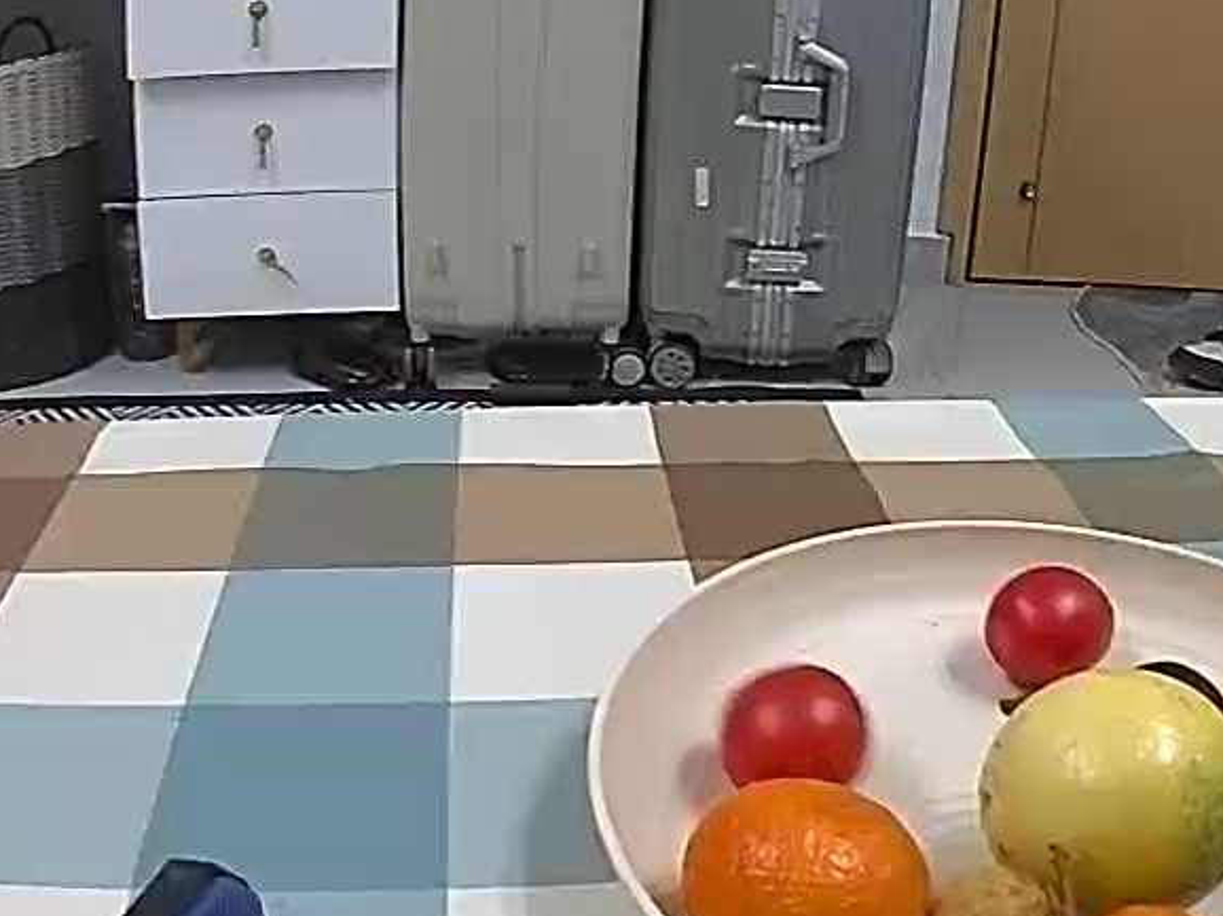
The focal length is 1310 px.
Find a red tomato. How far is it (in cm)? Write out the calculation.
Location: (798, 722)
Edge pixels: (721, 728), (867, 722)
Span in pixels = sqrt((867 - 721)**2 + (728 - 722)**2) = 146 px
Real span ~ 3.0 cm
Depth = focal length * real span / span in pixels = 1310 * 3.0 / 146 = 26.9 cm
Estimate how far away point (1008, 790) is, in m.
0.229
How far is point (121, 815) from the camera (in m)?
0.246
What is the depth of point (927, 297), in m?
2.158
